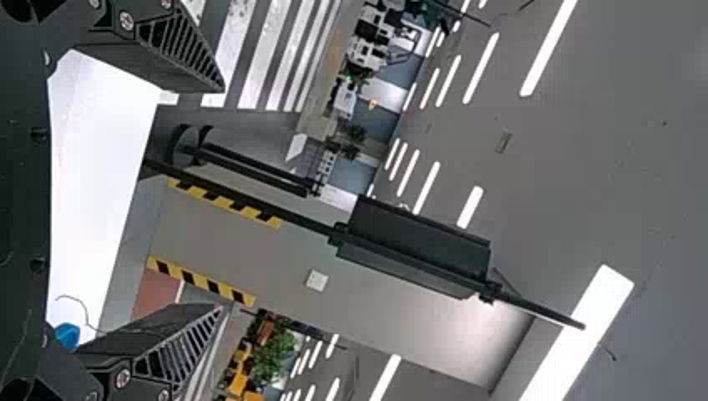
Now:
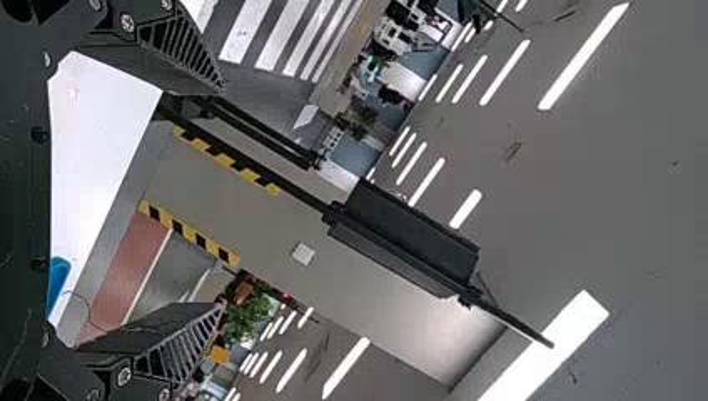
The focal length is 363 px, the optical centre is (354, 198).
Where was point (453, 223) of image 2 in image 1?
[460, 223]
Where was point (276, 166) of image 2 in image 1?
[275, 199]
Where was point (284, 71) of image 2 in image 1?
[267, 106]
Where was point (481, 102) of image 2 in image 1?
[464, 101]
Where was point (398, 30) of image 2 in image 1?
[370, 47]
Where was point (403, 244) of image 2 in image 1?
[413, 252]
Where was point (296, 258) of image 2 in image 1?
[310, 286]
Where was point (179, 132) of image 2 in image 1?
[174, 184]
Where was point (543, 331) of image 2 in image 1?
[571, 314]
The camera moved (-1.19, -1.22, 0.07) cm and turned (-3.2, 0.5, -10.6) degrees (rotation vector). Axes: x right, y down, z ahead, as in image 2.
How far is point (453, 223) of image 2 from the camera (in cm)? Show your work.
In image 1: (460, 223)
Lens distortion: small
With the camera's turn undone = (460, 223) rotated by (3.2, -0.5, 10.6) degrees = (452, 221)
Disparity in y = 221 - 223 = -2 px, too small to triangulate
Depth ≈ 447.7 cm
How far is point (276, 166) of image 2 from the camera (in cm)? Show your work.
In image 1: (275, 199)
Lens distortion: small
With the camera's turn undone = (275, 199) rotated by (3.2, -0.5, 10.6) degrees = (275, 164)
Disparity in y = 164 - 166 = -2 px, too small to triangulate
Depth ≈ 242.2 cm
